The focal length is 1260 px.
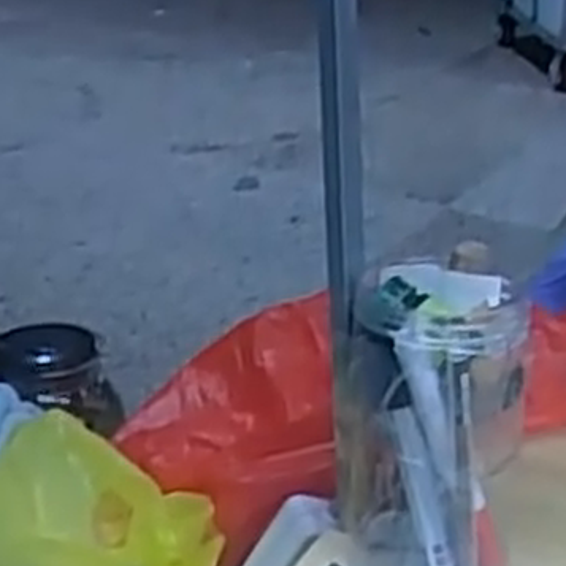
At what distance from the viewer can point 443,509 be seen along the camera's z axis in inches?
23.28

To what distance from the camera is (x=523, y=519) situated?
2.207 ft

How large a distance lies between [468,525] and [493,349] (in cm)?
8.4

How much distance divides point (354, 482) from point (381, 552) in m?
0.05

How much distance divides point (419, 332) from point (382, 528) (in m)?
0.13

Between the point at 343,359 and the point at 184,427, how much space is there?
30.2 cm

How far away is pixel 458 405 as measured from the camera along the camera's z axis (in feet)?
1.88

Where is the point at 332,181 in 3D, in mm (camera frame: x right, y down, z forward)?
(23, -48, 593)

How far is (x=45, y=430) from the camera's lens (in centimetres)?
79.0

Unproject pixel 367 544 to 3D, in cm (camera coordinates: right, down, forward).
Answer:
(4.4, 13.6, 65.1)

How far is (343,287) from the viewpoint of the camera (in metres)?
0.60

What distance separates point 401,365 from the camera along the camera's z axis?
0.57 metres

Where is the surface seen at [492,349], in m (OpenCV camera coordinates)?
(0.097, 0.031, 0.585)

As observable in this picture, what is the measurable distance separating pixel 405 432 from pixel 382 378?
28mm

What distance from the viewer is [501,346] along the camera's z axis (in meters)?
0.59

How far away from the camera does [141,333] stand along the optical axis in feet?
7.88

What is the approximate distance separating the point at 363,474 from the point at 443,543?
0.05 metres

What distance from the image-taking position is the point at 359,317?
0.60m
